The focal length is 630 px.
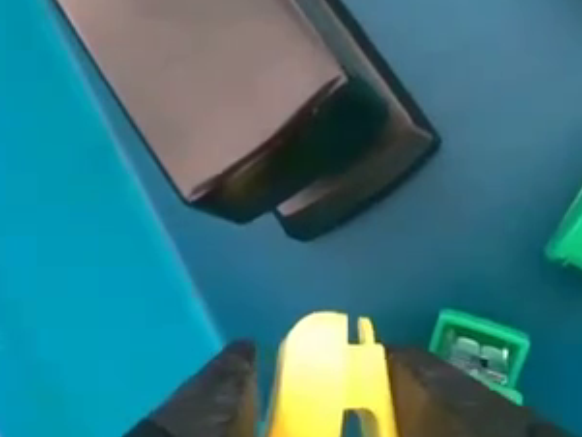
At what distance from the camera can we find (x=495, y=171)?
0.13 metres

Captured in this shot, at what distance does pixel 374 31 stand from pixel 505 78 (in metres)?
0.03

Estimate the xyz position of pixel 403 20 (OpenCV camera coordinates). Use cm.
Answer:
(2.3, -4.1, 13.4)

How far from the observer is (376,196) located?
5.37 inches

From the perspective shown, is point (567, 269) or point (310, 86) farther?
point (567, 269)

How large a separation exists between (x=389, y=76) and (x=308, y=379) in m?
0.07

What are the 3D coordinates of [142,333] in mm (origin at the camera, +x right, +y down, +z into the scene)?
(-32, 25, 132)

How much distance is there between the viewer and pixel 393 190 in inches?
5.36

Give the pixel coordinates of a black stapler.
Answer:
(213, 70)

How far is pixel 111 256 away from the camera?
13.5 centimetres

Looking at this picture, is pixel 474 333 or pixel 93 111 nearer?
pixel 474 333

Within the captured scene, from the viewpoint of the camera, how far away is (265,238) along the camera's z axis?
0.477 ft

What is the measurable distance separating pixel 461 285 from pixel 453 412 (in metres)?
0.06

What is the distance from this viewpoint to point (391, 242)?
0.448 ft

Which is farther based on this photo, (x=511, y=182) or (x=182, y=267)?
(x=182, y=267)

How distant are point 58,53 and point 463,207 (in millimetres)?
100

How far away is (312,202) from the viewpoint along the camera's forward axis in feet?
0.43

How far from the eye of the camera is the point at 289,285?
0.14m
